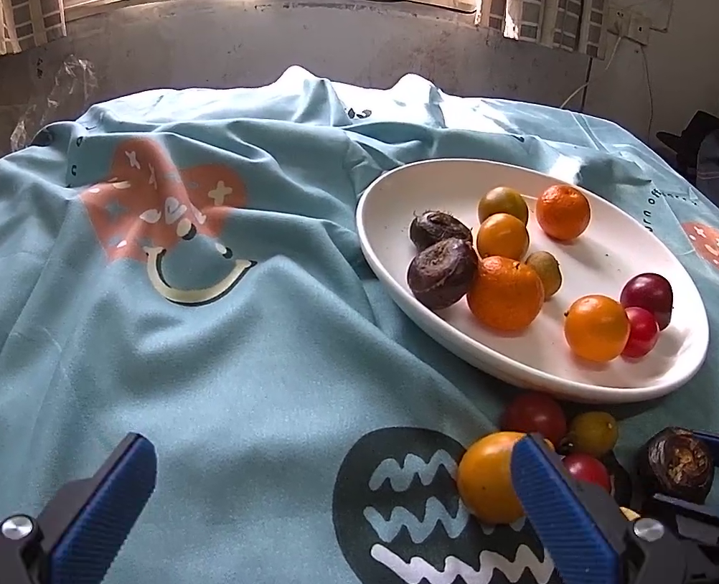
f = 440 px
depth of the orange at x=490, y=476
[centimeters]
15.1 centimeters

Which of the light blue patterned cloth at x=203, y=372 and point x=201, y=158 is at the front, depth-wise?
the light blue patterned cloth at x=203, y=372

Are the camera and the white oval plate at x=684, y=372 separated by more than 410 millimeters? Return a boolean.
false

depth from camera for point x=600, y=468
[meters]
0.162 meters

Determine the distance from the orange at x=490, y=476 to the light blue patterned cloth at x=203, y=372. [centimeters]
14.2 centimeters

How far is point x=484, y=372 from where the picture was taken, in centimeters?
20.2 centimeters

